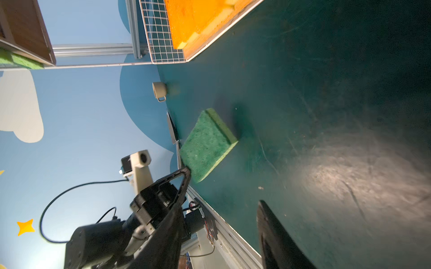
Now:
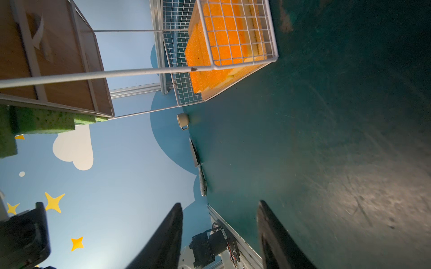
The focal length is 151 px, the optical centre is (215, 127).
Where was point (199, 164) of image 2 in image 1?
[176, 140]
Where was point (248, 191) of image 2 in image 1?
[235, 169]
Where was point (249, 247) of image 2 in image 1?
[230, 227]
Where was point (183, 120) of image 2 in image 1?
[160, 90]
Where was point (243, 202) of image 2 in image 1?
[227, 181]
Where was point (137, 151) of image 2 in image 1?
[103, 124]
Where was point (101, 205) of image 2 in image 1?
[57, 183]
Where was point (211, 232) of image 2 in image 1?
[188, 211]
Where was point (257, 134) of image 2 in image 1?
[256, 95]
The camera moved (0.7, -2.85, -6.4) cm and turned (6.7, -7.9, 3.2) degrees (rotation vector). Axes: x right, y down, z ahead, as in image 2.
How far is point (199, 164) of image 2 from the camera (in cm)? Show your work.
Same point in image 1: (176, 140)
Lens distortion: small
Without the rotation = (176, 140) rotated by (-6.7, 7.9, -3.2) degrees = (198, 159)
Shift in y = 159 − 164 = -5 px, too small to triangulate
Depth ≈ 76.0 cm
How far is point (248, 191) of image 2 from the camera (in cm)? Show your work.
Same point in image 1: (235, 169)
Lens distortion: small
Without the rotation = (235, 169) rotated by (-6.7, 7.9, -3.2) degrees = (261, 188)
Shift in x = 261 − 248 = 13 px
Pixels from centre = 261 − 215 = 46 px
Depth = (focal length × move right − pixels from centre × move ahead) / shift = (151 × 0.7 − 46 × (-6.4)) / 13 = (105.7 − (-294.4)) / 13 = 400.1 / 13 = 30.8 cm
